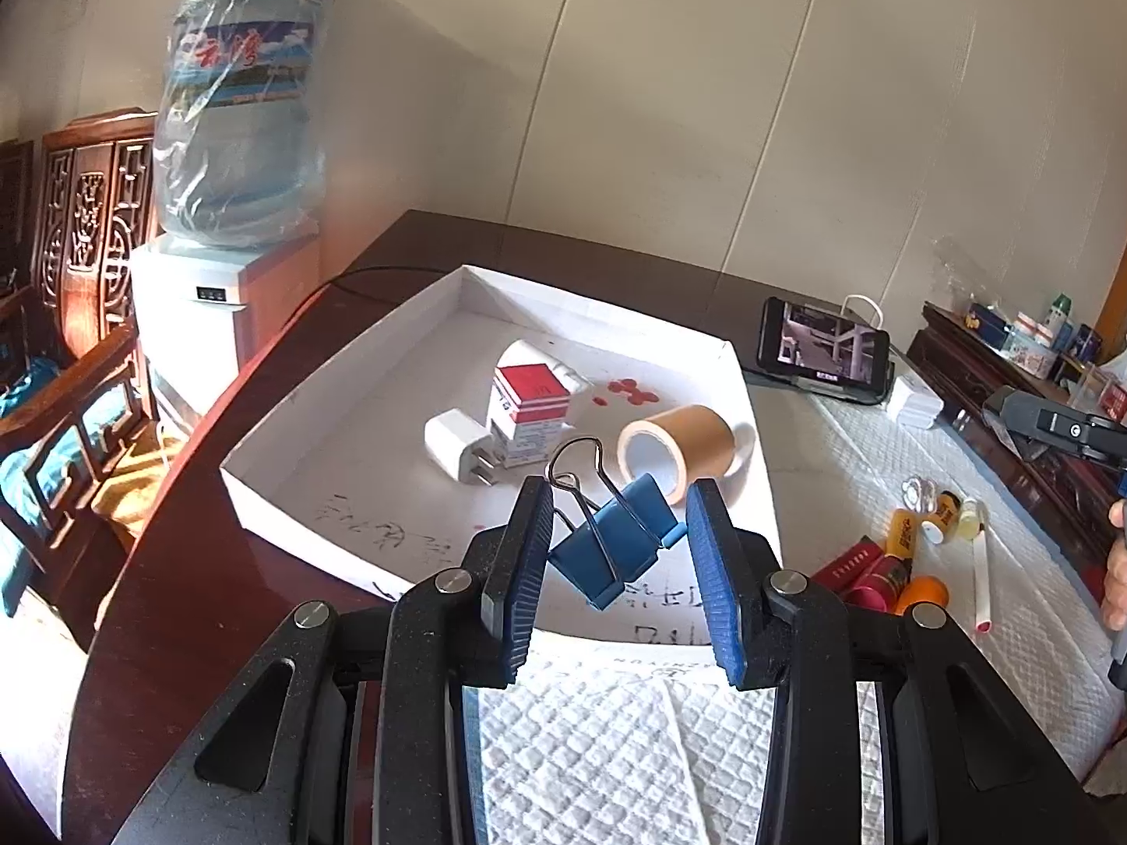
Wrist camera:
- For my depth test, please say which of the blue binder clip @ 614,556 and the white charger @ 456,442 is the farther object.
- the white charger
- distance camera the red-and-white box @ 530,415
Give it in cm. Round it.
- 25 centimetres
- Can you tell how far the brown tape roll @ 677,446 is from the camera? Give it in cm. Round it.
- 25 centimetres
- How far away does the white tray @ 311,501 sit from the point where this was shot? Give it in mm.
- 196 millimetres
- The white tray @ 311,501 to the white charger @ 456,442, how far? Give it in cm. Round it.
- 8 centimetres
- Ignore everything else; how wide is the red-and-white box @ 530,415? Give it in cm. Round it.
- 4 centimetres
